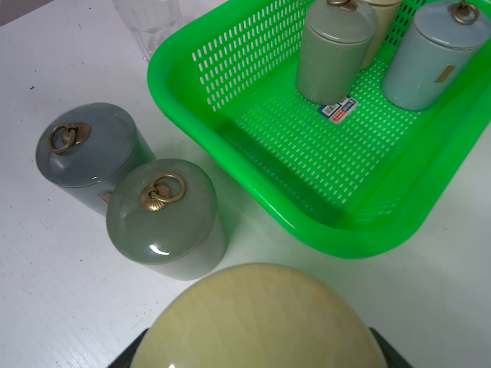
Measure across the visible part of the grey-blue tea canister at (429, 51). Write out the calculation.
Real size: about 7.5 cm
Edge pixels: (406, 31), (457, 75)
Apparent size = sqrt((457 - 406)^2 + (75 - 31)^2) = 67 px
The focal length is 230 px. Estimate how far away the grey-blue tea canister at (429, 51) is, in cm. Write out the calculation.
Depth = focal length * real size / apparent size = 230 * 7.5 / 67 = 25.7 cm
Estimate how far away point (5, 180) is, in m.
0.274
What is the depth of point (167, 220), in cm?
15.9
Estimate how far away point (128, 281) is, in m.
0.232
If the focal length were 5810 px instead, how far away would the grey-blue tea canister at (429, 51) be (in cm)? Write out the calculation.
Depth = focal length * real size / apparent size = 5810 * 7.5 / 67 = 650.4 cm
